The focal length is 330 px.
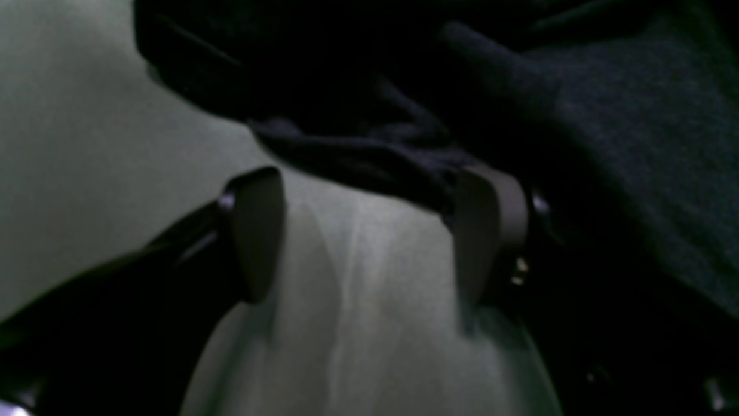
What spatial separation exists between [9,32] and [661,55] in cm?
28.1

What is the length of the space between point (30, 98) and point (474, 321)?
0.663 feet

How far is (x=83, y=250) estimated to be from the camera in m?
0.119

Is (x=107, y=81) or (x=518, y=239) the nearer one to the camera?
(x=518, y=239)

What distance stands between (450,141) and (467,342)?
6.4 cm

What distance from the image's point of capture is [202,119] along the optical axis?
129mm

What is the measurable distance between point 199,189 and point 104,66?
79 mm

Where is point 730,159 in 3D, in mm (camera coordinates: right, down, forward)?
(119, -16, 104)

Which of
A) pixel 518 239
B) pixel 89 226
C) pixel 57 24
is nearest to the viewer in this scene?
pixel 518 239

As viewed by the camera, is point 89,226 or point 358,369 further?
point 89,226

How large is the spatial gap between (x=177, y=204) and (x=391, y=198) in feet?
0.258

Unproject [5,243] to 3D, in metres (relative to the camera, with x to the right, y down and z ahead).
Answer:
(-0.140, 0.014, 0.124)

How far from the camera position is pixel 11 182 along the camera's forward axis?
13.0 centimetres

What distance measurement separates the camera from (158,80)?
137 millimetres

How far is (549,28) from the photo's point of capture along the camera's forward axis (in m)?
0.121

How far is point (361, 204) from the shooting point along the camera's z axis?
114mm

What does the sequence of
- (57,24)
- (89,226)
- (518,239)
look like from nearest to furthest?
1. (518,239)
2. (89,226)
3. (57,24)

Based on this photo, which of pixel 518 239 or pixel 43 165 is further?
pixel 43 165

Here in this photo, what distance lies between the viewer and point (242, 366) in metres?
0.103

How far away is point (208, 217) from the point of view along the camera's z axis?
0.254 feet

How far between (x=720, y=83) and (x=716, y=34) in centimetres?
2.0

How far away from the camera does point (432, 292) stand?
0.103 meters

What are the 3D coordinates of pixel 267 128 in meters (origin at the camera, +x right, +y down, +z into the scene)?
(-0.038, -0.030, 0.123)
